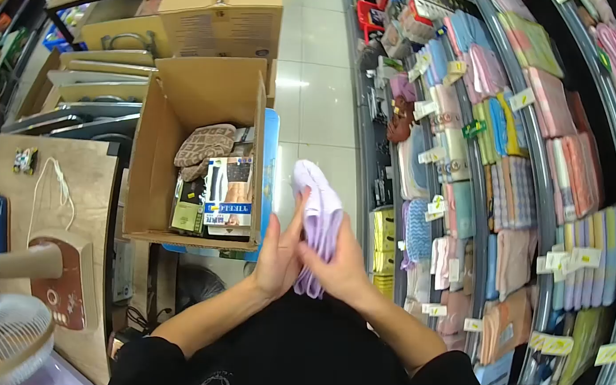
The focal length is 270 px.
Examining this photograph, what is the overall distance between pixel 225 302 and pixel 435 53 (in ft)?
3.358

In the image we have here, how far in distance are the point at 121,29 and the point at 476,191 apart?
1.627 metres

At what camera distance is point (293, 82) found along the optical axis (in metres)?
1.647

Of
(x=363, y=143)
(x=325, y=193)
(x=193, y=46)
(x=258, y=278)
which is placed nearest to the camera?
(x=258, y=278)

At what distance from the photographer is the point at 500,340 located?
1.780 feet

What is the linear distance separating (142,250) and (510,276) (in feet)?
3.961

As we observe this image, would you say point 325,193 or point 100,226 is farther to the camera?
point 100,226

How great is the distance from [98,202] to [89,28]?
107.9 centimetres

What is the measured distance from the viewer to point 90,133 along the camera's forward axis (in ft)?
2.720

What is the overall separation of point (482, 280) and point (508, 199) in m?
0.242

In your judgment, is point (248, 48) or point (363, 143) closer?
point (248, 48)

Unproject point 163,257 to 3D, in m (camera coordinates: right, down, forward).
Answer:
(-0.706, 0.339, 1.195)

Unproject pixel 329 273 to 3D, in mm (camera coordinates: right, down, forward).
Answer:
(29, 109, 357)

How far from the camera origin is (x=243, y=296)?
348mm

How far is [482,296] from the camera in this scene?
0.626 meters

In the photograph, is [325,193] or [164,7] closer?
[325,193]

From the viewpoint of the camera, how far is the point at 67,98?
35.83 inches

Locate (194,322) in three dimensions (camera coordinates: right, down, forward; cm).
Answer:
(-16.1, 19.5, 34.3)

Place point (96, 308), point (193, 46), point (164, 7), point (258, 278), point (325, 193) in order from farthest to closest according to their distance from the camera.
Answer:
point (193, 46)
point (164, 7)
point (96, 308)
point (325, 193)
point (258, 278)

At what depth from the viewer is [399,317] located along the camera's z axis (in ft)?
1.163

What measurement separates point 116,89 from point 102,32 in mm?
419

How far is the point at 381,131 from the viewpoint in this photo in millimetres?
1524

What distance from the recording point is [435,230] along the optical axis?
2.951 feet
